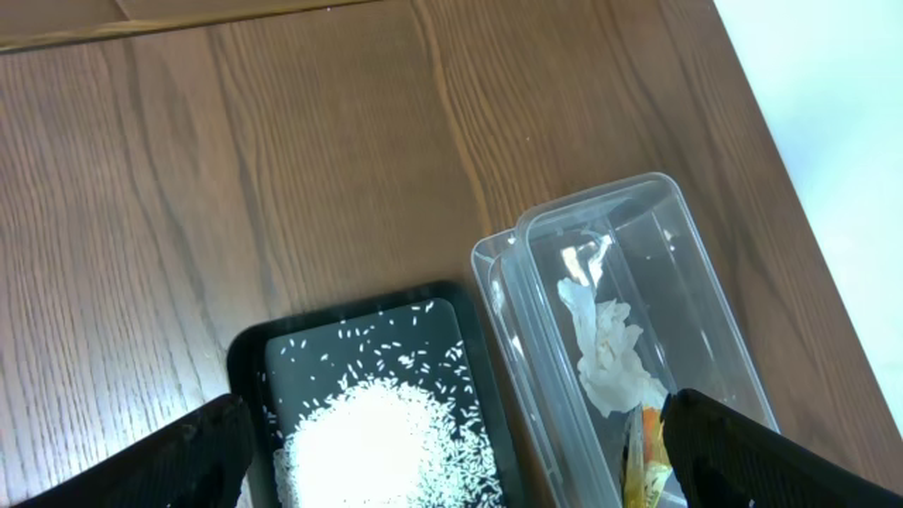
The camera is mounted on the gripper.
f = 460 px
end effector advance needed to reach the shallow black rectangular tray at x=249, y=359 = 21.4 centimetres
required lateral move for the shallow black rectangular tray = Left
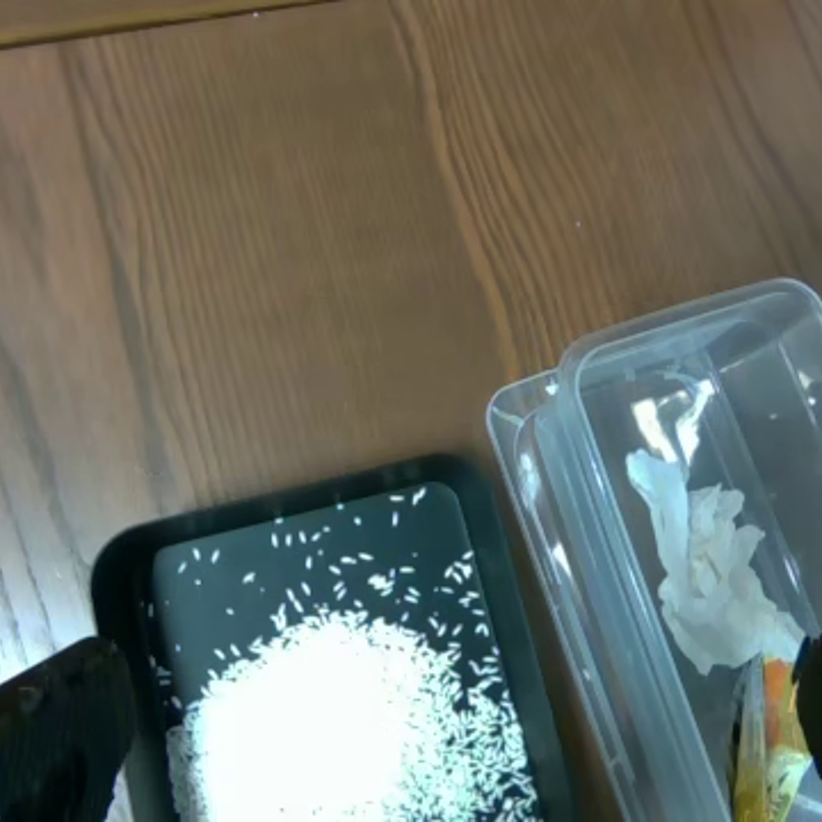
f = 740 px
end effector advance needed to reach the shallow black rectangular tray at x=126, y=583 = 21.6 centimetres
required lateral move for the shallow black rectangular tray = Left
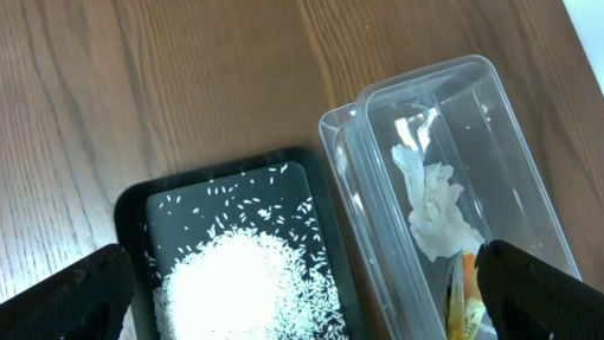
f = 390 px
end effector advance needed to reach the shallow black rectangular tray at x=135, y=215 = 21.8 centimetres
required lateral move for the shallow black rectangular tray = Left
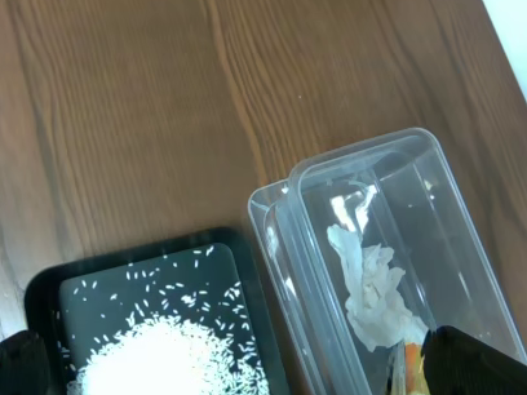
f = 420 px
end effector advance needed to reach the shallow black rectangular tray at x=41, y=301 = 21.2 centimetres
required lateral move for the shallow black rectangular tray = Left
